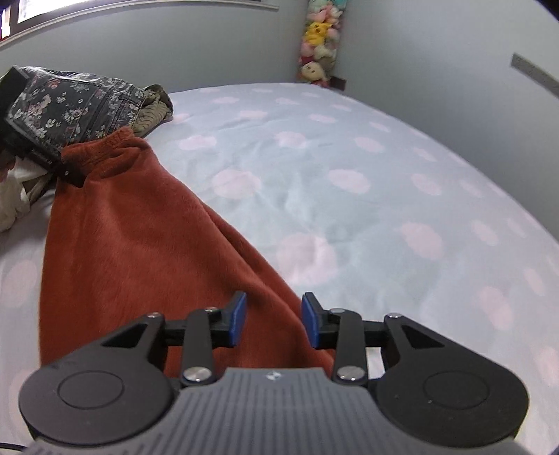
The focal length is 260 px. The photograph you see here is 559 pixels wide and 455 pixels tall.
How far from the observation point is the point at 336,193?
0.386 m

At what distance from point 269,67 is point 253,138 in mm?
1544

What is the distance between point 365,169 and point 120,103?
441 mm

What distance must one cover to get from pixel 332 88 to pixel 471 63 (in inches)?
44.24

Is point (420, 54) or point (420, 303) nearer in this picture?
point (420, 303)

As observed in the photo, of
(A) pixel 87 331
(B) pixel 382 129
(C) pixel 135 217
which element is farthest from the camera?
(B) pixel 382 129

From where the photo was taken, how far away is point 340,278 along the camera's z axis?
10.80 inches

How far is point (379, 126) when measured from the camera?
2.205 feet

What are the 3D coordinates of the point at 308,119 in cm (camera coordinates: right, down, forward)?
(7.3, -29.9, 61.4)

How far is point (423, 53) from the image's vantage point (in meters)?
1.111

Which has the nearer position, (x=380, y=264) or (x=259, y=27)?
(x=380, y=264)

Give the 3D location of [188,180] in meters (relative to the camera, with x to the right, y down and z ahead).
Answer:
(-0.134, -0.084, 0.366)

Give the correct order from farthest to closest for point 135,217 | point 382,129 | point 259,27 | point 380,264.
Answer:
point 259,27, point 382,129, point 380,264, point 135,217

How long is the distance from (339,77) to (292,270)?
6.417 ft

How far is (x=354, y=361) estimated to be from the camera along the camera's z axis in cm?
6.4

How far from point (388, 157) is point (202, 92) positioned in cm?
60.0

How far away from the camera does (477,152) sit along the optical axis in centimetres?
109.5

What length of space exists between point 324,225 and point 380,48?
1.705m

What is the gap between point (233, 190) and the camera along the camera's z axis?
360 mm

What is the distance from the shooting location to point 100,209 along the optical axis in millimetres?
236

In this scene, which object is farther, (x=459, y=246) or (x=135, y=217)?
(x=459, y=246)

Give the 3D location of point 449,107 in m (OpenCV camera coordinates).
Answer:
(0.979, -0.745, 1.140)

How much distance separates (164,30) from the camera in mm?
1038
